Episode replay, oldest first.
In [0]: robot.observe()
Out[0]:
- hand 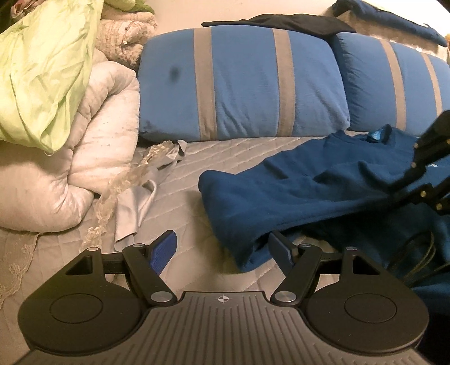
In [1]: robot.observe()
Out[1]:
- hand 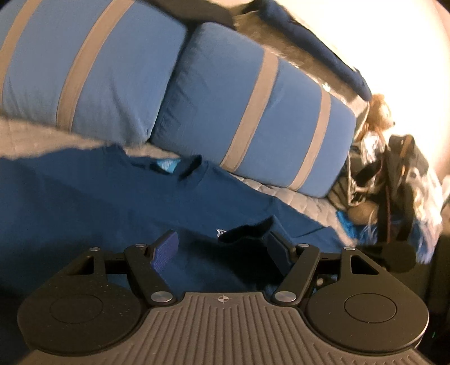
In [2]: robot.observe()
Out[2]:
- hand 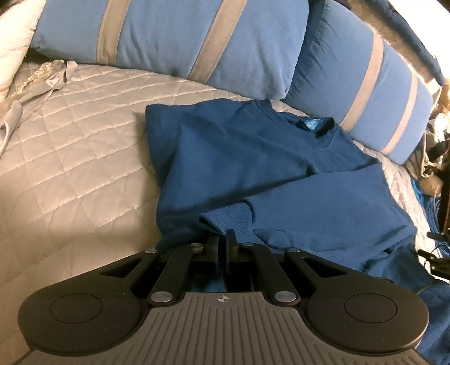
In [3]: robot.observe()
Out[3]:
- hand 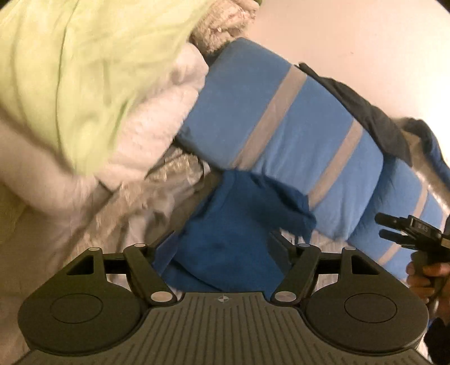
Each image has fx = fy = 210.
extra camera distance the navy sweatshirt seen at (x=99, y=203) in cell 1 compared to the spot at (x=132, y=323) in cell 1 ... 7.5 inches
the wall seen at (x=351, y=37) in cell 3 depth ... 21.6 inches
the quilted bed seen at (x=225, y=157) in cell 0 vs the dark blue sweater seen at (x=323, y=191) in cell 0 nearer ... the dark blue sweater
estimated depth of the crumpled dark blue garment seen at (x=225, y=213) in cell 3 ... 13.6 inches
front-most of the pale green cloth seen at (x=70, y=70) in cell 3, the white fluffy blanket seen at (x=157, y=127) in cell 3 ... the pale green cloth
